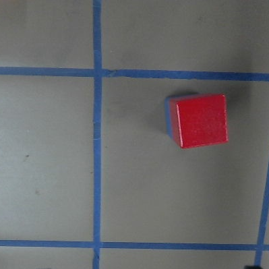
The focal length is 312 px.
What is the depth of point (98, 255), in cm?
46.0
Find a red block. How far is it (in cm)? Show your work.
Location: (199, 120)
Endpoints: (194, 95), (199, 145)
Span in pixels = √((199 − 194)² + (145 − 95)²) = 50 px
Real span ≈ 5.2 cm
Depth = focal length × real span / span in pixels = 312 × 5.2 / 50 = 32.4 cm
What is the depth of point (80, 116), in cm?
40.9
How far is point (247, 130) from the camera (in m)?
0.418
